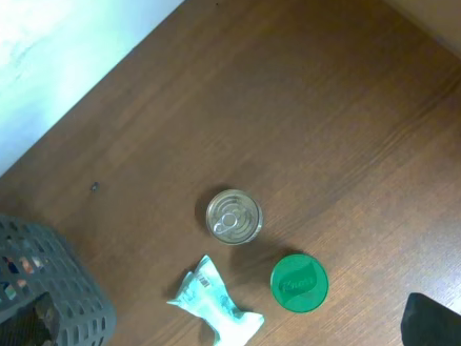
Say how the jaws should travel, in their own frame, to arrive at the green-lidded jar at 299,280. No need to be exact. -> In the end effector's own frame, reaching the green-lidded jar at 299,280 takes a move of 8 centimetres to the right, 19 centimetres down and 24 centimetres forward.
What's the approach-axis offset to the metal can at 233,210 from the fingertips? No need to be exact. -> Measured along the approach axis, the fingertips are short of the metal can at 233,210 by 34 centimetres.
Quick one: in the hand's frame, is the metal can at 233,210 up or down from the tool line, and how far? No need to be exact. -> The gripper's vertical error to the metal can at 233,210, expressed in its own frame, is 16 centimetres down.
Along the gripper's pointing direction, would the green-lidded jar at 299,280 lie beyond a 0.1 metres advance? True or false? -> true
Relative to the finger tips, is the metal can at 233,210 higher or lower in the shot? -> The metal can at 233,210 is higher in the shot.
